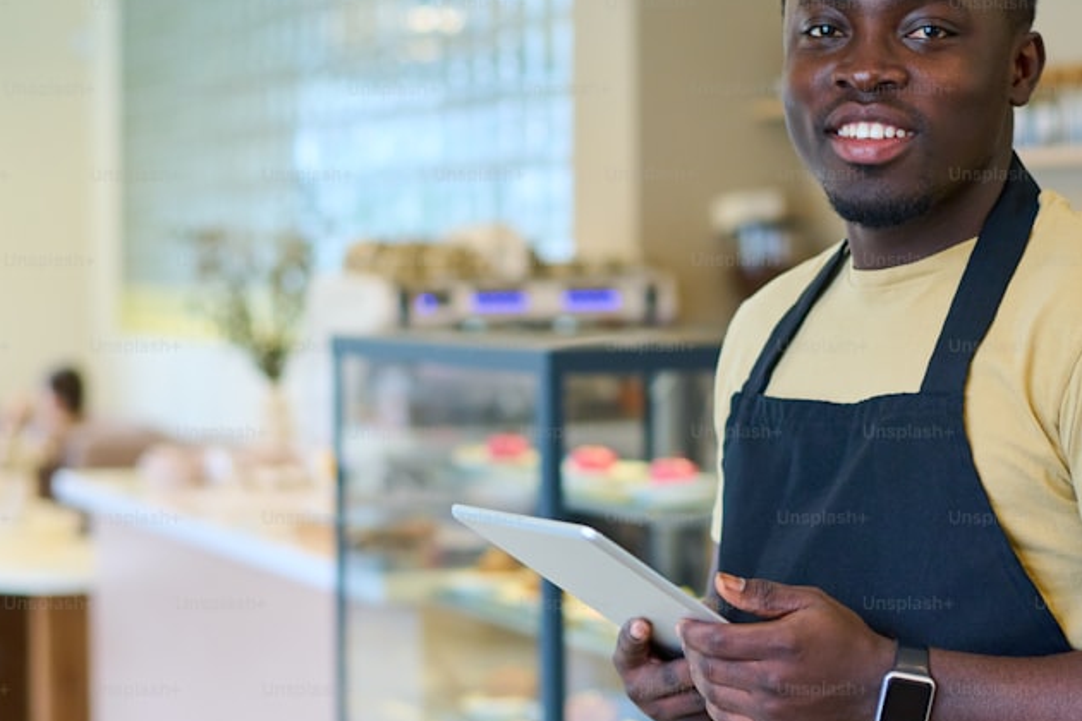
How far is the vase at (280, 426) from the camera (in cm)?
507.0
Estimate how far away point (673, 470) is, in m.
2.906
